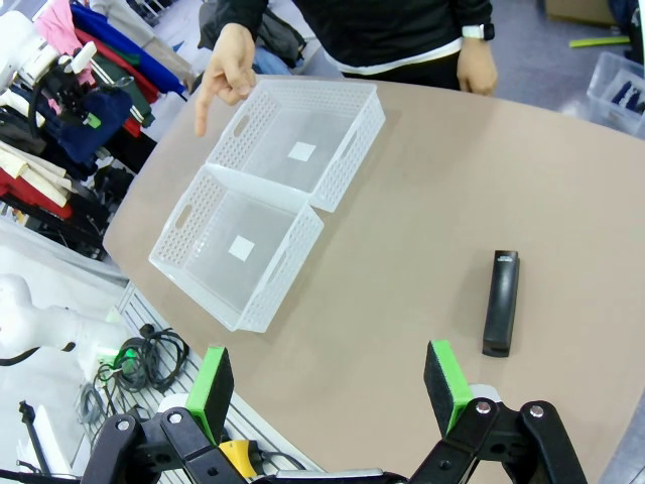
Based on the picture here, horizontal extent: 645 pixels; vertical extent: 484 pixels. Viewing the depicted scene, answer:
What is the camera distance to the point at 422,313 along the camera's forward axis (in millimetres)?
440

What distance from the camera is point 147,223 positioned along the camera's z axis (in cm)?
83.2

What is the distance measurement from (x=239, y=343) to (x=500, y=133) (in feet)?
1.682

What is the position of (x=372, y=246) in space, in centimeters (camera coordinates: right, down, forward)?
(6.9, -0.4, 51.1)

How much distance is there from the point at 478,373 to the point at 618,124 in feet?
5.232

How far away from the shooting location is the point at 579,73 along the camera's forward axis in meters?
1.361

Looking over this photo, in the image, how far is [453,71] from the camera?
66.0cm

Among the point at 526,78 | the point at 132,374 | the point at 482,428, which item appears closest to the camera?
the point at 482,428

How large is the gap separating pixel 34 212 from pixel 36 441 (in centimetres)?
124.1

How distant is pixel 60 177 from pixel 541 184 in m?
1.948

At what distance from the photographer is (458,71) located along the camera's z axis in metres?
0.609

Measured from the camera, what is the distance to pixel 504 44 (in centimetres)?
164.9

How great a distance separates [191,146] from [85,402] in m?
0.851

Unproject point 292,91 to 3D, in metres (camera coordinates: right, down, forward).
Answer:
(-0.059, -0.310, 0.671)

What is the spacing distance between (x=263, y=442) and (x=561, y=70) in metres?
2.007

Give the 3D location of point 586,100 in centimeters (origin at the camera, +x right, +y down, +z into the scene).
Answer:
(124.6, -70.6, 130.9)

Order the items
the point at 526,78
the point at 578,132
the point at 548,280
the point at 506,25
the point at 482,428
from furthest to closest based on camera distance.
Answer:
1. the point at 506,25
2. the point at 526,78
3. the point at 578,132
4. the point at 548,280
5. the point at 482,428

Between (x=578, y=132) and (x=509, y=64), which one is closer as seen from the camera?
(x=578, y=132)

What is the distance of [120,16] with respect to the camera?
1.639 meters

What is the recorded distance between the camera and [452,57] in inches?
24.89

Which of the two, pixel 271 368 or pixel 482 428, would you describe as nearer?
pixel 482 428

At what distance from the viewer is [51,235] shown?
2.205m

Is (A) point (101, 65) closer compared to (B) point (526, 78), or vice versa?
(A) point (101, 65)
